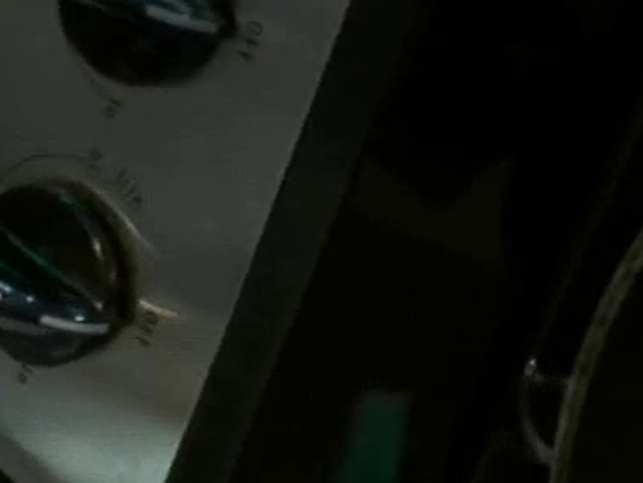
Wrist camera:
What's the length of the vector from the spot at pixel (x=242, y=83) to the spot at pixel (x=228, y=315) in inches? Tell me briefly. It's about 2.2 in.
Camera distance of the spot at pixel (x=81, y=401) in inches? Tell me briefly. Its depth is about 12.7 in.
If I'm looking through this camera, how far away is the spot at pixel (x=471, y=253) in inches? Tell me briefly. Around 11.3 in.
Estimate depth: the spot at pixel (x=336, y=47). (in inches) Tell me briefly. Approximately 10.8 in.
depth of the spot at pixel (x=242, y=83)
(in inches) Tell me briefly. About 11.4 in.
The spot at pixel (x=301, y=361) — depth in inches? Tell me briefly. About 11.8 in.
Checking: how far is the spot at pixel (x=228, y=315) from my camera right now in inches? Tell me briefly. It's about 11.8 in away.
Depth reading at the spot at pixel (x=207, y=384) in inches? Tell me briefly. About 11.9 in from the camera.
